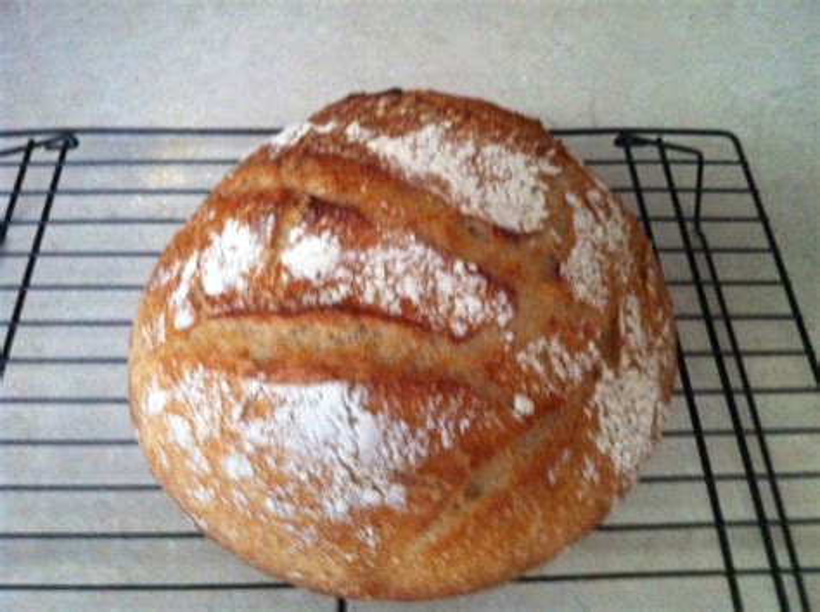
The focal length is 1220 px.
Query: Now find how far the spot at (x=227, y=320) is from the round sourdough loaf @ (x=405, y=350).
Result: Around 7.7 centimetres.
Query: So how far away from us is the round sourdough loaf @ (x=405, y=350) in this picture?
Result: That's 48.9 centimetres.
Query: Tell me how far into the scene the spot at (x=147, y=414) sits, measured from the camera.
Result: Looks like 52.7 centimetres.
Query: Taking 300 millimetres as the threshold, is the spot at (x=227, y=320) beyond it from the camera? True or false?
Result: true
